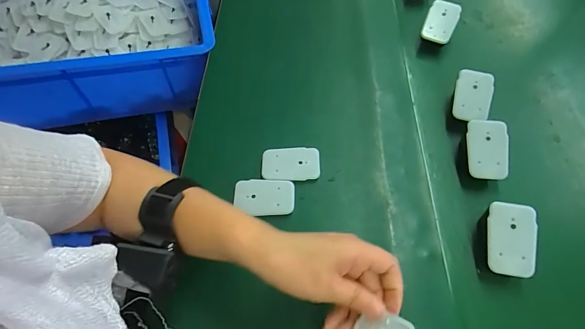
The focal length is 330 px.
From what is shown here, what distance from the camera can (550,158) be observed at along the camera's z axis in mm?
393

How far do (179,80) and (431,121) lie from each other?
0.41 metres

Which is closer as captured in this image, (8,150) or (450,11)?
(8,150)

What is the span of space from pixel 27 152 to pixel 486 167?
1.403ft

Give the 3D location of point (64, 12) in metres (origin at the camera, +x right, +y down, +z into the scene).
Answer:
(-0.406, -0.270, 0.595)

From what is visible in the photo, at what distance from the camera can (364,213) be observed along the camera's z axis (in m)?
0.37

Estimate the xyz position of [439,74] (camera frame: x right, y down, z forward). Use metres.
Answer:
(0.207, -0.127, 0.472)

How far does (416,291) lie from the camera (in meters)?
0.34

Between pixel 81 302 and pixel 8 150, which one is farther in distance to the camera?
pixel 8 150

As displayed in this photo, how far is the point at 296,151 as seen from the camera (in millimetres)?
407

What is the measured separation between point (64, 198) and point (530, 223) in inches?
16.39

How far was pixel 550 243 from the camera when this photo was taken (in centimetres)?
35.8

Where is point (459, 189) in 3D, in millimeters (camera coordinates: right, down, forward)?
(196, 30, 393)

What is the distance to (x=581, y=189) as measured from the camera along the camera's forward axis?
0.38 m

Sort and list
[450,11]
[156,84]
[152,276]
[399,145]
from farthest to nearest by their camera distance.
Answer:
[156,84] → [450,11] → [399,145] → [152,276]

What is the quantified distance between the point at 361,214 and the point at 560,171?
9.40 inches

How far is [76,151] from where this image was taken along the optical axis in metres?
0.28

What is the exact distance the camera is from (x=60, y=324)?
0.17 metres

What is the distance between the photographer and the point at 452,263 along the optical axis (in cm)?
34.6

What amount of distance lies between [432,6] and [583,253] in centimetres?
35.7

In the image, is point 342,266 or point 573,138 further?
point 573,138

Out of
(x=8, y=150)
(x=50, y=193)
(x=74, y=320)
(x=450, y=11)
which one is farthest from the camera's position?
(x=450, y=11)

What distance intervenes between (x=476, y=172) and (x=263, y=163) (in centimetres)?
24.2
